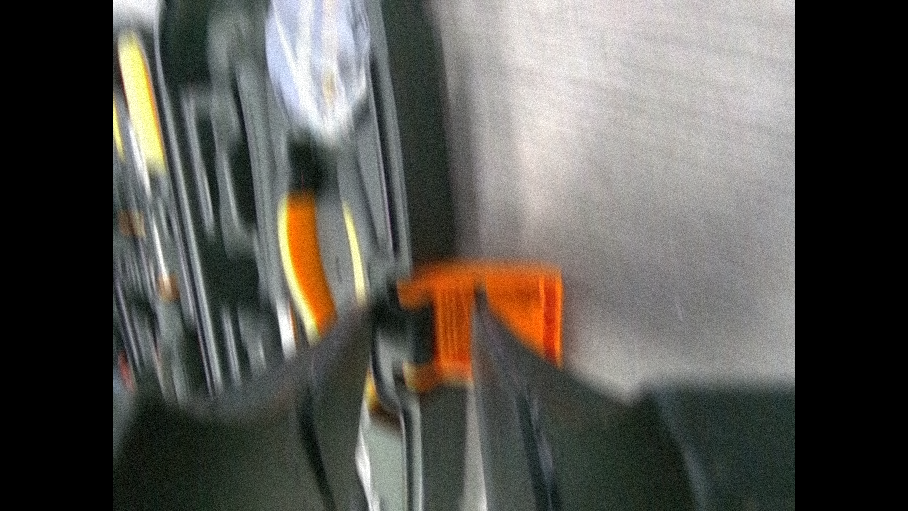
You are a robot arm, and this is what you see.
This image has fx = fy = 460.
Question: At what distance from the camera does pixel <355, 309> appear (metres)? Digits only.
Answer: 0.131

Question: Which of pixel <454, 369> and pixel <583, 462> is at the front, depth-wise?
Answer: pixel <583, 462>

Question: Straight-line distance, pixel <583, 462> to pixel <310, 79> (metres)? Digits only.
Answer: 0.131

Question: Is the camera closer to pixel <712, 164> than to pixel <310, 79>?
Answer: yes

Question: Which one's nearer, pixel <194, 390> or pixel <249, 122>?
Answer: pixel <249, 122>

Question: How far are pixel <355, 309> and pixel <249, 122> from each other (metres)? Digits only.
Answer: 0.102

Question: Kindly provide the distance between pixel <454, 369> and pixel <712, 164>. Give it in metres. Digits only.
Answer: 0.093

